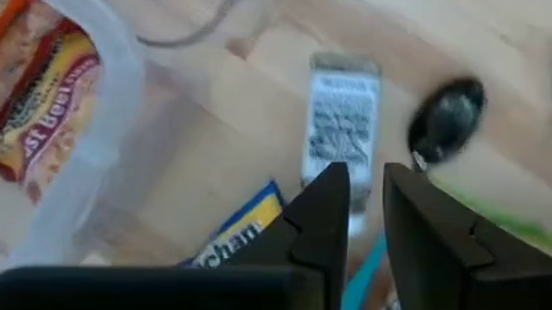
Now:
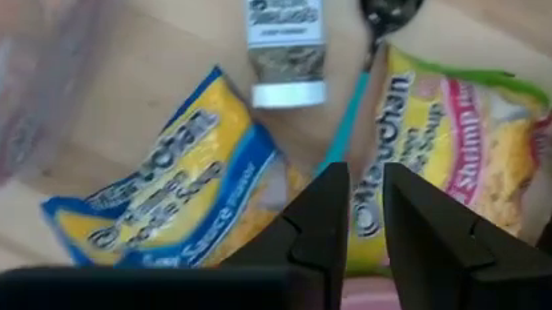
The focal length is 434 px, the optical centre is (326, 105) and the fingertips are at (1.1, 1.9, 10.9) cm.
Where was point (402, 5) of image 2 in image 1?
[444, 149]
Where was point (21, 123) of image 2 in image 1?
[101, 212]
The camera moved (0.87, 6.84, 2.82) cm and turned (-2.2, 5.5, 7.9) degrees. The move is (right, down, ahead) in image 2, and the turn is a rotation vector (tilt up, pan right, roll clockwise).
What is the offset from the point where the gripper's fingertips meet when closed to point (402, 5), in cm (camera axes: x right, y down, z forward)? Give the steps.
Same point in image 1: (444, 149)
Lens distortion: small
With the camera's turn undone = (444, 149) rotated by (2.2, -5.5, -7.9) degrees = (404, 118)
Shift in y = 118 − 5 = 113 px
Pixels from centre = 118 − 105 = 13 px
Depth = (focal length × move down − pixels from centre × move ahead) / shift = (434 × 6.84 − 13 × 2.82) / 113 = (2968.56 − 36.66) / 113 = 2931.9 / 113 = 25.9 cm
Right of the camera = (x − centre x) × depth / focal length = (402 − 326) × 25.9 / 434 = 4.5 cm
Down from the camera = (y − centre y) × depth / focal length = (5 − 105) × 25.9 / 434 = -6.0 cm
From the fingertips = (right, down, depth) − fingertips = (4.5, -6.0, 25.9) − (1.1, 1.9, 10.9) = (3.4, -7.9, 15.0) cm
Between the fingers? no
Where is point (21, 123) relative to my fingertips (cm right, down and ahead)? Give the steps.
Same point in image 1: (101, 212)
Lens distortion: small
With the camera's turn undone = (101, 212) rotated by (2.2, -5.5, -7.9) degrees = (65, 234)
Shift in y = 234 − 123 = 111 px
Pixels from centre = 234 − 105 = 129 px
Depth = (focal length × move down − pixels from centre × move ahead) / shift = (434 × 6.84 − 129 × 2.82) / 111 = (2968.56 − 363.78) / 111 = 2604.78 / 111 = 23.5 cm
Right of the camera ≈ -16.7 cm
Down from the camera ≈ 1.0 cm
From the fingertips = (right, down, depth) − fingertips = (-16.7, 1.0, 23.5) − (1.1, 1.9, 10.9) = (-17.8, -0.9, 12.6) cm
Between the fingers? no
